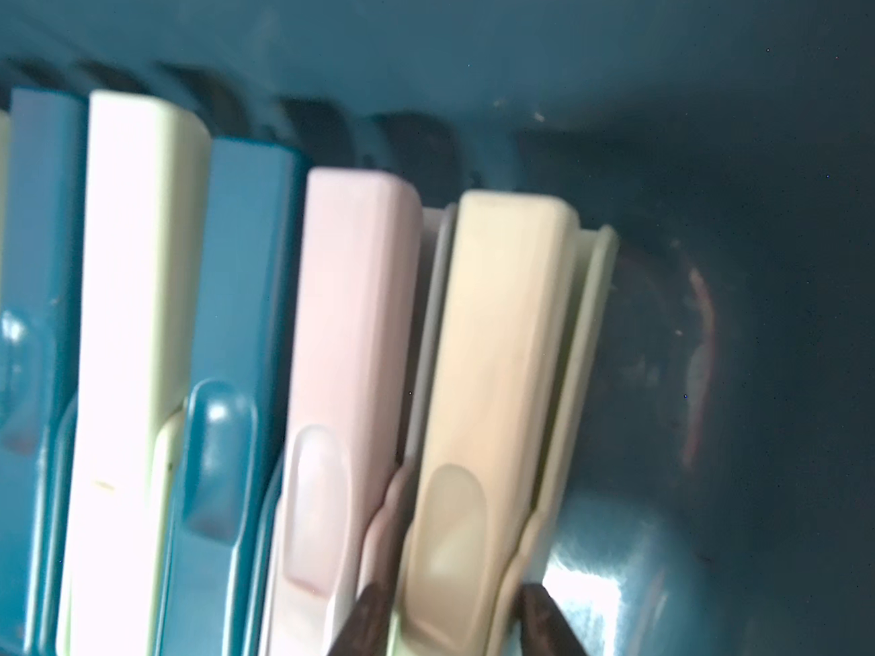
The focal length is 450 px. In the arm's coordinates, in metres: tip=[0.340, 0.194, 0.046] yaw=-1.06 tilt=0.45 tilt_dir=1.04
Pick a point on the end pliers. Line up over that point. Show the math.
End pliers: pixel (491, 383)
Going straight down, the gripper lands at: (456, 610)
Offset right in the image ≈ 0.008 m
Offset up in the image ≈ 0.046 m
Image right, in the arm's axes = (cos(yaw), sin(yaw)) = (cos(-1.06), sin(-1.06)) = (0.489, -0.872)
Image up, in the arm's axes = (-sin(yaw), cos(yaw)) = (0.872, 0.489)
Move = offset right * image right + offset up * image up = 0.008 * (0.489, -0.872) + 0.046 * (0.872, 0.489) = (0.044, 0.016) m
Target = tip + move = (0.340, 0.194) + (0.044, 0.016) = (0.384, 0.210) m
Length of the move = sqrt(0.044^2 + 0.016^2) = 0.047 m
Already lined up (within 0.02 m)? 0.047 >= 0.02, so no
